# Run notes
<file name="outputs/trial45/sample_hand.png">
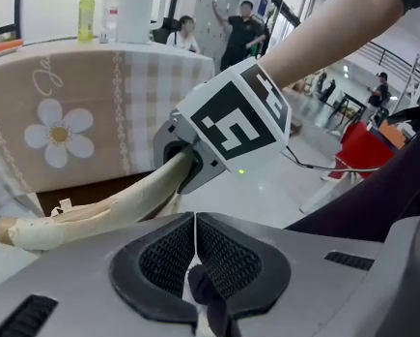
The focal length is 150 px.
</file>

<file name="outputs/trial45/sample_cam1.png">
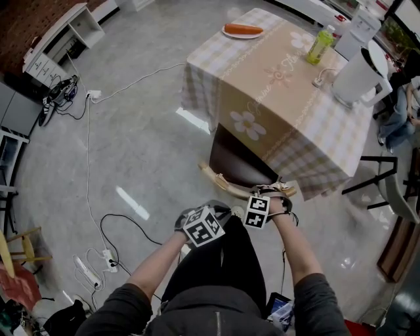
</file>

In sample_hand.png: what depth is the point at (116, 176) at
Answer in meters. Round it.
0.44 m
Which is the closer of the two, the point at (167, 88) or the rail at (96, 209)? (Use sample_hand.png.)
The rail at (96, 209)
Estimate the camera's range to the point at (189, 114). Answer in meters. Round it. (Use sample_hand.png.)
0.12 m
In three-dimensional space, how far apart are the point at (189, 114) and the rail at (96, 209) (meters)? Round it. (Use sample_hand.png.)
0.12 m
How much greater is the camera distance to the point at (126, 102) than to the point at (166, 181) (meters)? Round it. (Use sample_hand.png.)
0.14 m
